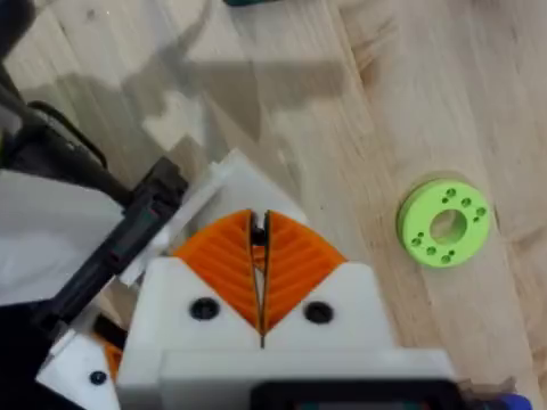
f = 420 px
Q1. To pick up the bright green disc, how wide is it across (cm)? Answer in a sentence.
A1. The span of the bright green disc from edge to edge is 8.9 cm.

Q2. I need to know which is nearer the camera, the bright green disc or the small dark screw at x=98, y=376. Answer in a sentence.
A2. Between the bright green disc and the small dark screw at x=98, y=376, the one that comes first in depth is the small dark screw.

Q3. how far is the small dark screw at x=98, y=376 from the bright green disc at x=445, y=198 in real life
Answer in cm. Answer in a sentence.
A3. In the real scene, the bright green disc at x=445, y=198 and the small dark screw at x=98, y=376 are separated by 33.5 cm, point to point.

